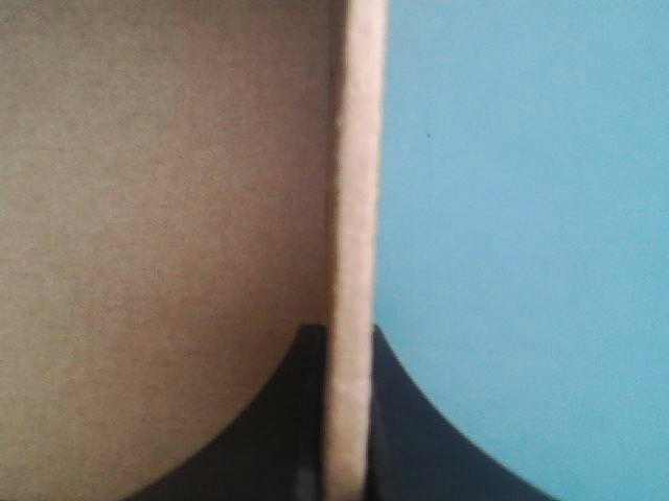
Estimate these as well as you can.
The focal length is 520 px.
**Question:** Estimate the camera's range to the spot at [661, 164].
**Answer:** 10.6in

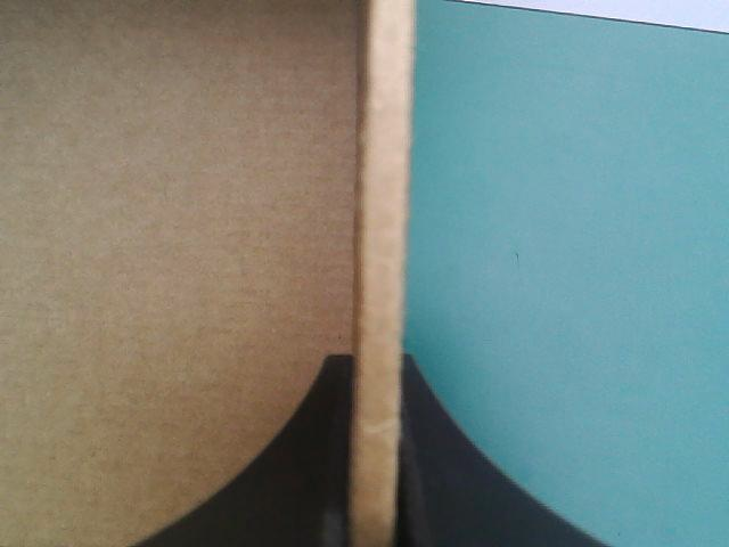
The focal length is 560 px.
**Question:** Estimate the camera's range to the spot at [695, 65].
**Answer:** 16.8in

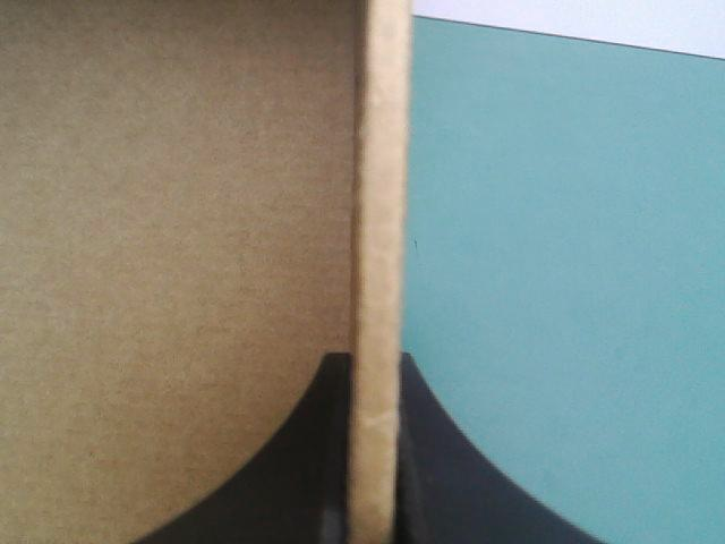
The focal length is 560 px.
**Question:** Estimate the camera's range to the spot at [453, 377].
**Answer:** 15.9in

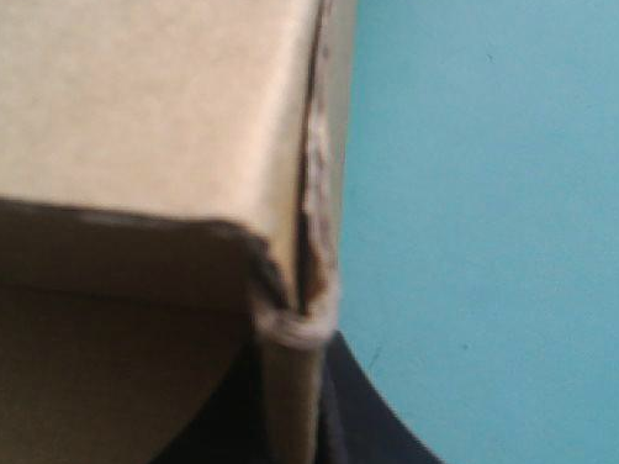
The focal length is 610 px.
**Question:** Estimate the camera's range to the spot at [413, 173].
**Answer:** 12.1in

